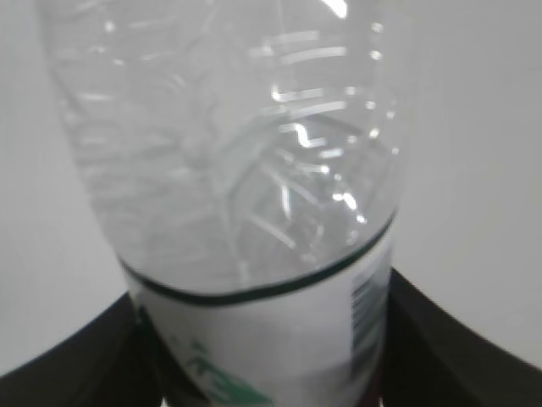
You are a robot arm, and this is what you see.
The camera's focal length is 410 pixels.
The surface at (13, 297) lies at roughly 29.6 cm from the camera.
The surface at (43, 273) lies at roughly 32.6 cm from the camera.
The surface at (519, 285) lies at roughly 28.3 cm from the camera.
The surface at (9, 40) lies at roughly 31.5 cm from the camera.
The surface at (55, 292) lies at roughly 33.6 cm from the camera.
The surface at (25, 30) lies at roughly 33.1 cm from the camera.
